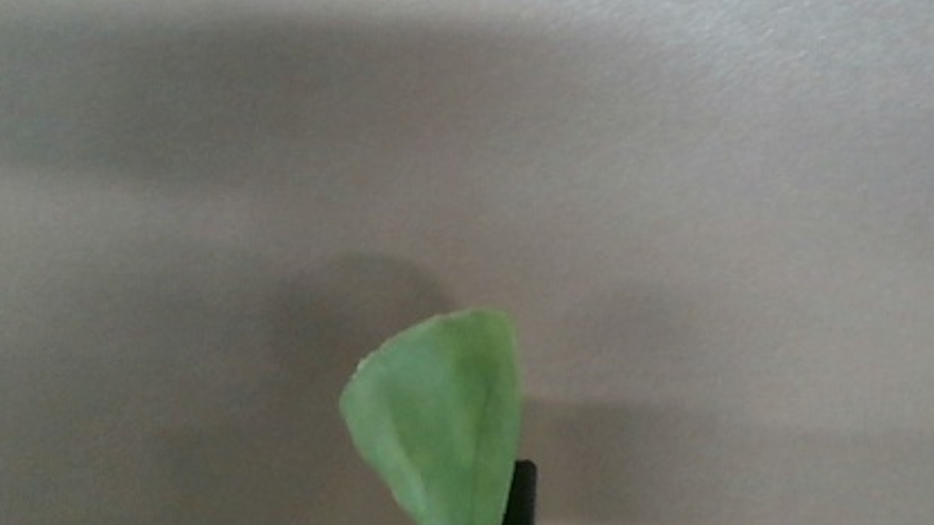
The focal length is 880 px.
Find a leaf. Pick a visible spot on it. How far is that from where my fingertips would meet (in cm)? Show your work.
Where the fingertips would meet: at (490, 505), depth ≈ 16.4 cm
Leaf: at (435, 399), depth ≈ 13.4 cm
Forward = object depth - fingertip depth = 13.4 - 16.4 = -3.0 cm
Right of the fingertips ≈ -0.6 cm
Down from the fingertips ≈ -2.7 cm
Straight-line distance = sqrt(forward^2 + right^2 + down^2) = sqrt((-3.0)^2 + (-0.6)^2 + (-2.7)^2) = 4.1 cm
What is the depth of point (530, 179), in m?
0.167
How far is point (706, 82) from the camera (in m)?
0.165
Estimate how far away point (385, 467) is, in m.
0.130
